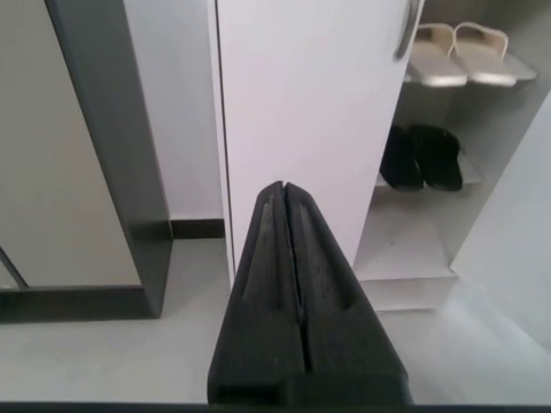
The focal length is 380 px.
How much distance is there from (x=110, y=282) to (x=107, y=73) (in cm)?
42.8

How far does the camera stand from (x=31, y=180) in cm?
58.7

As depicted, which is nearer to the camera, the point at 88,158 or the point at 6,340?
the point at 88,158

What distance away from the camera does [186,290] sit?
948 millimetres

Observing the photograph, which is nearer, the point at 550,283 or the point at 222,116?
the point at 222,116

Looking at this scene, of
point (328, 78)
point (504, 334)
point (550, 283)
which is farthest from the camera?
point (504, 334)

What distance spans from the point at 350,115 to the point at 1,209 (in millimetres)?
603

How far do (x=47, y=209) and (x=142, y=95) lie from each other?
0.319 meters

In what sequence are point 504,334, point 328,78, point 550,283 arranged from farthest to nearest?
point 504,334, point 550,283, point 328,78

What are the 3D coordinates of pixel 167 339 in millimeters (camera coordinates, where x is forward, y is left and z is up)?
(852, 251, -307)

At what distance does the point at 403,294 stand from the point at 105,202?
0.691 meters

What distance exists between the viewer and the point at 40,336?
2.744ft

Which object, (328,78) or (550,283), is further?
(550,283)

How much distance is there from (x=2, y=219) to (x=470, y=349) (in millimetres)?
1008

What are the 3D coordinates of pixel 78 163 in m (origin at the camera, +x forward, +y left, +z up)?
(0.575, 0.310, 0.068)

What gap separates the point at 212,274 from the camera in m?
0.982

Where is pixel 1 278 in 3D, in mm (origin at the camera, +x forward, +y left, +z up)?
(737, 564, -148)

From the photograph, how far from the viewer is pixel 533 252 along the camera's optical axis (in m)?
0.684

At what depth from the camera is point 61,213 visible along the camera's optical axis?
2.105 feet

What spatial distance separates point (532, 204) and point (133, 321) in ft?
2.796

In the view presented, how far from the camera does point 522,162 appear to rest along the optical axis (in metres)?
0.655

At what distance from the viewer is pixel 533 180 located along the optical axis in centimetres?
64.9

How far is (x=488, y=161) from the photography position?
0.735 m
